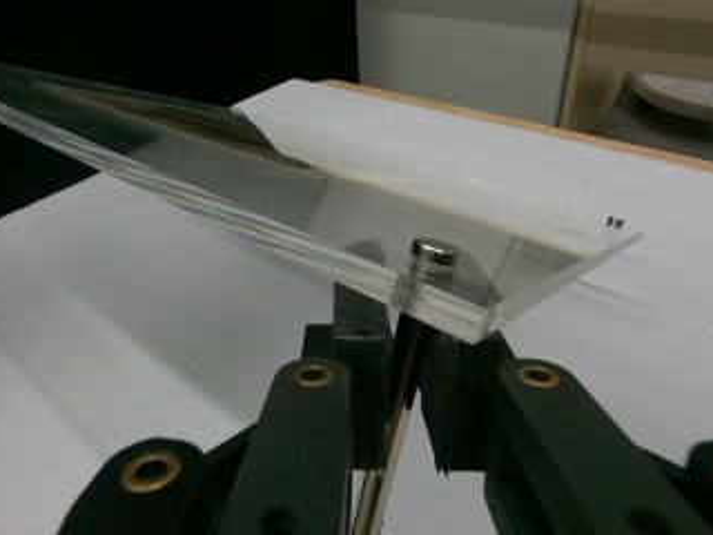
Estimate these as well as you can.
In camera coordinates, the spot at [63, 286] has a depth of 33 centimeters.
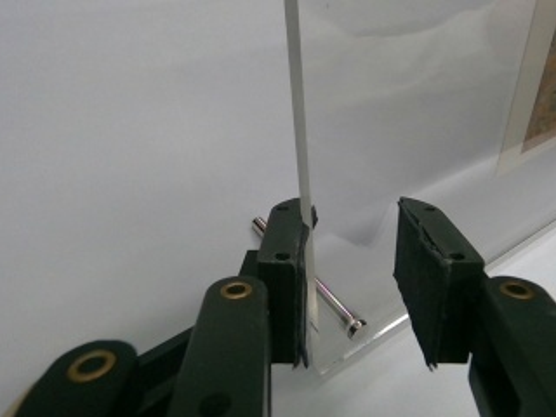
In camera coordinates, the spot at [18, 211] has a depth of 16 centimeters.
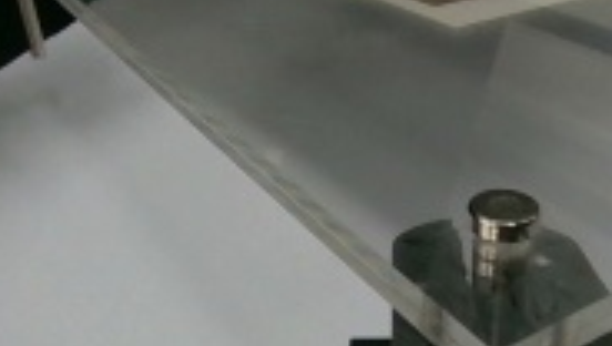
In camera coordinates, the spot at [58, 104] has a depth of 36 centimeters.
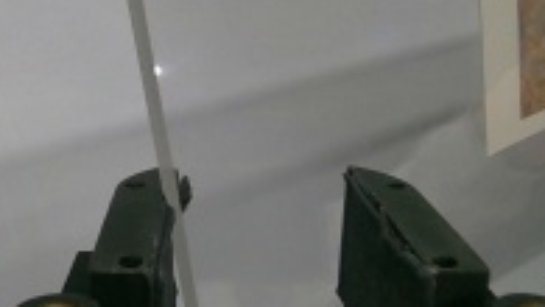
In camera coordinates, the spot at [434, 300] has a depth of 8 centimeters.
